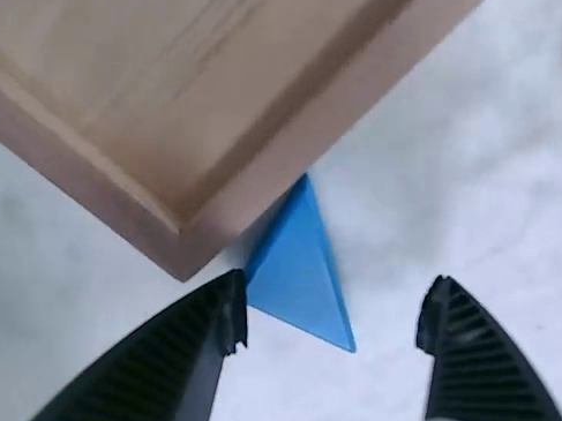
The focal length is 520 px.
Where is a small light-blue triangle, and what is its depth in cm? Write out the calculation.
Pixel: (299, 270)
Edges: (247, 283), (334, 262)
Span in the image = √((334 − 247)² + (283 − 262)²) = 89 px
Real span ≈ 2.2 cm
Distance from the camera = focal length × real span / span in the image = 520 × 2.2 / 89 = 12.9 cm
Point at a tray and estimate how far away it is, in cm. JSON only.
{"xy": [179, 84], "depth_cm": 11.4}
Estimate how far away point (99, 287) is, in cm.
13.8
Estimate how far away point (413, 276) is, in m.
0.136
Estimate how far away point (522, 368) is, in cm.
9.1
